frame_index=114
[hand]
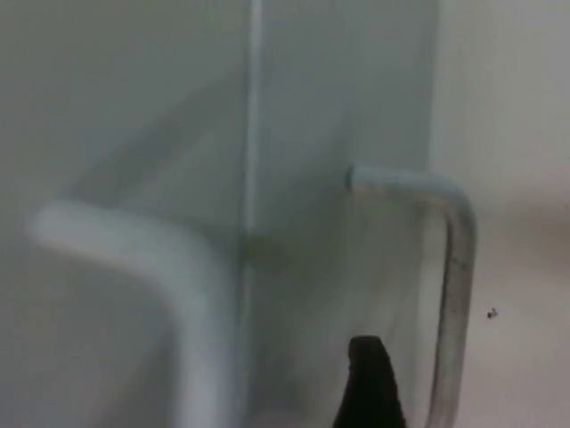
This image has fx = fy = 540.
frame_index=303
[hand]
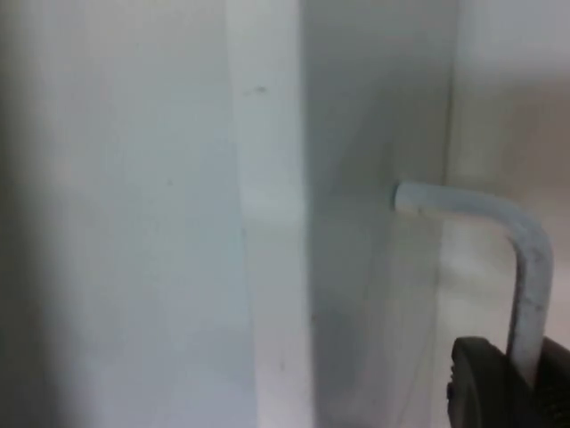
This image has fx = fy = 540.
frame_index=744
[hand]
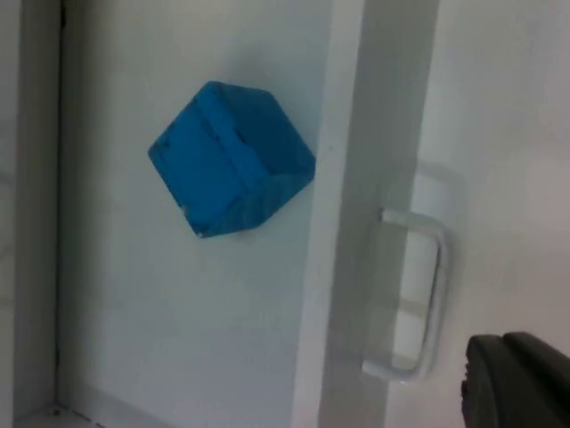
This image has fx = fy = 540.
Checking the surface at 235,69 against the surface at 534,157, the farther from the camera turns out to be the surface at 235,69.
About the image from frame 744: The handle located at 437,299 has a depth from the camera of 244 millimeters.
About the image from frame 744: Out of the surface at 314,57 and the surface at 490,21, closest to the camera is the surface at 490,21.
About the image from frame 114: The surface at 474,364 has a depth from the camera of 179 millimeters.
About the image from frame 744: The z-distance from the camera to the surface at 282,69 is 289 millimeters.
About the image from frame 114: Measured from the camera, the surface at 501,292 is 171 millimeters away.
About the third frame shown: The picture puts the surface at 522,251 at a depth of 222 millimeters.
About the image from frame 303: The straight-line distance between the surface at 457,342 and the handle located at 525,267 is 23 millimeters.
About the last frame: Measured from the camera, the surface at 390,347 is 259 millimeters away.
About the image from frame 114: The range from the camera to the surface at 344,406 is 89 millimeters.
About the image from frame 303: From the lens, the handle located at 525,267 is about 103 millimeters away.
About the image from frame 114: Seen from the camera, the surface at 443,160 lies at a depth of 178 millimeters.
